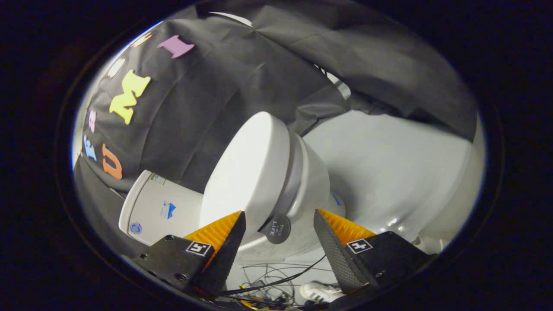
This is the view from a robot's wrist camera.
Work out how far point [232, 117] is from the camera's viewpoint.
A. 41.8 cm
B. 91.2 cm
B.
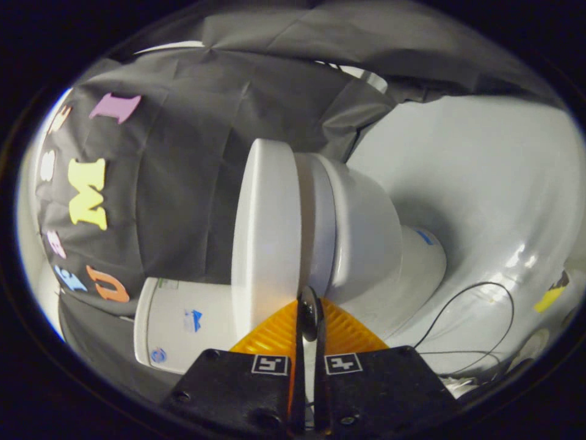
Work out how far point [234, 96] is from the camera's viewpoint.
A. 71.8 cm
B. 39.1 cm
A.
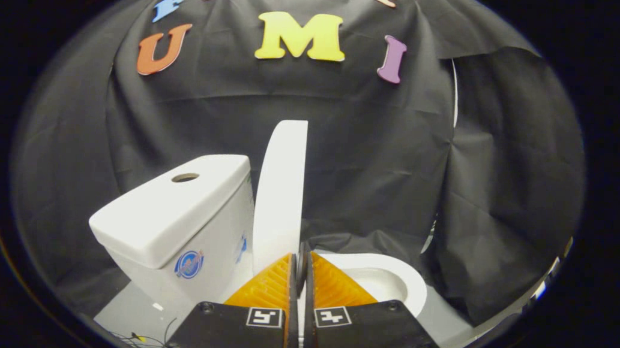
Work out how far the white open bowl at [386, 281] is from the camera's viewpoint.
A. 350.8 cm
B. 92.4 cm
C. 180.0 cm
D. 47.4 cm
D.
